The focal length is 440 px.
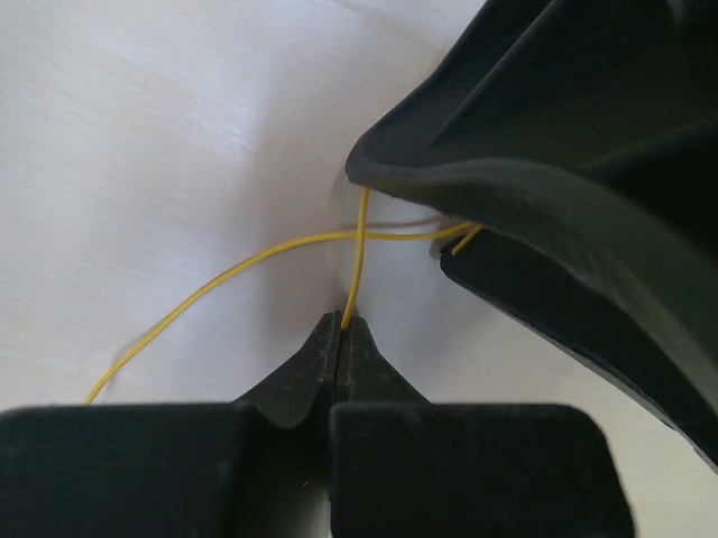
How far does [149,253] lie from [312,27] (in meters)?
0.08

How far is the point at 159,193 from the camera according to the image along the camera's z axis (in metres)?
0.13

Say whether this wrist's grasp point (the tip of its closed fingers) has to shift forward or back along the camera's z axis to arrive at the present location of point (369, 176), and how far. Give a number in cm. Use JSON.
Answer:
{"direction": "back", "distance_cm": 4.8}

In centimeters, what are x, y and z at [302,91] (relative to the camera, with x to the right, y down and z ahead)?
(-1.7, -5.3, 12.5)

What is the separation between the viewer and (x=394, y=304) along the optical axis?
154 mm

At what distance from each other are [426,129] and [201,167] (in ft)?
0.23

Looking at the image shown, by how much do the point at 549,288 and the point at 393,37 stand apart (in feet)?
0.27

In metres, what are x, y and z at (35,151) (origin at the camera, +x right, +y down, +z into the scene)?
(-0.091, -0.034, 0.121)

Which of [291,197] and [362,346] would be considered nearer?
[362,346]

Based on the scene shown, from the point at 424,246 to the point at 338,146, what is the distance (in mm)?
43

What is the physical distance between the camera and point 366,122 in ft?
0.43

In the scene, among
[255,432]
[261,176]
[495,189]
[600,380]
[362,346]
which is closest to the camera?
[255,432]

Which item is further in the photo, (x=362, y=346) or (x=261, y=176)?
(x=261, y=176)

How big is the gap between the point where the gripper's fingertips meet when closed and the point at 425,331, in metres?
0.03

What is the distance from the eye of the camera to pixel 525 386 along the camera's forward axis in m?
0.17

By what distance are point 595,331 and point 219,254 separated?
107 mm

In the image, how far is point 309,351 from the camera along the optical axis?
0.352 feet

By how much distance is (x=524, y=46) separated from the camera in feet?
0.23

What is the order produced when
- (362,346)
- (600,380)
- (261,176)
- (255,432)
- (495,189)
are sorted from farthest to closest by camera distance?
(600,380) > (261,176) > (362,346) > (495,189) > (255,432)

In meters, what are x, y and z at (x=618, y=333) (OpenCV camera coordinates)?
(0.054, 0.012, 0.091)

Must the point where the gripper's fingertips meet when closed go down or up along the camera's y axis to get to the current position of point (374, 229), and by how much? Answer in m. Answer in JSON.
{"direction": "up", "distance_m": 0.031}

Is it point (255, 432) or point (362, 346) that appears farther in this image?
point (362, 346)

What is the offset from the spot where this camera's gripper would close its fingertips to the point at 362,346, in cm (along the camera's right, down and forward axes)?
(0.6, 0.2, -3.9)

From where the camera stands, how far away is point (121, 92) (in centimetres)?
11.9

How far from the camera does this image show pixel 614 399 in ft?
0.61

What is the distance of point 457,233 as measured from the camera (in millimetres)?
145

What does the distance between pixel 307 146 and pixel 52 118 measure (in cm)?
7.0
